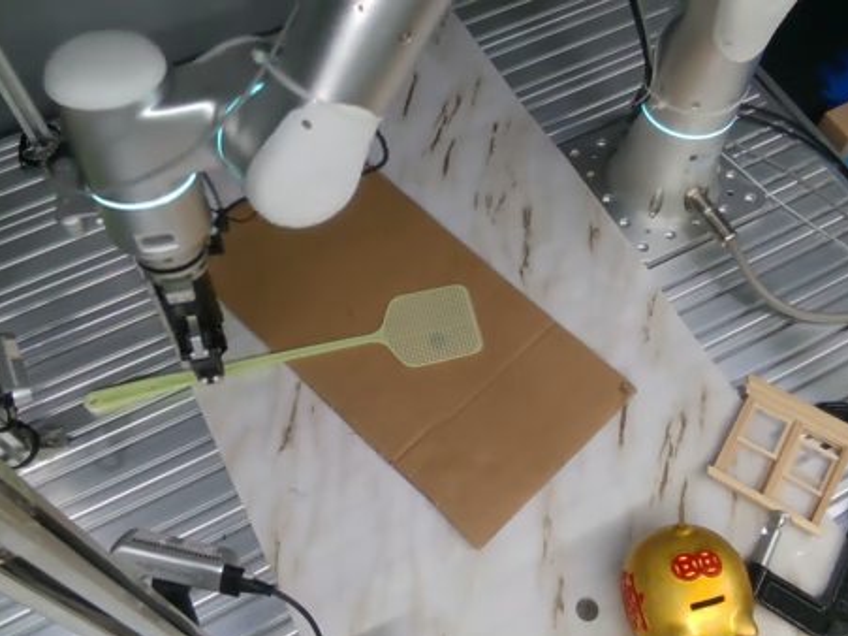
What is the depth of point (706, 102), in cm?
102.3
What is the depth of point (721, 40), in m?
0.94
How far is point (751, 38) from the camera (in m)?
0.94
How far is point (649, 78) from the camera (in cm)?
105.7
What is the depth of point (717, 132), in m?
1.08
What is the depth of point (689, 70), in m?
0.99
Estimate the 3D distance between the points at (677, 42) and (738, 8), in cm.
10.6
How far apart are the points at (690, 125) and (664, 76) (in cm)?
7.2
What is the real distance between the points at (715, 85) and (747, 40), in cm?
6.9
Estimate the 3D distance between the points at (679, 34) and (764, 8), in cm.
10.2
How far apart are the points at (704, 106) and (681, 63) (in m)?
0.07
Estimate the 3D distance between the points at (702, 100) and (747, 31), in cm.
11.1
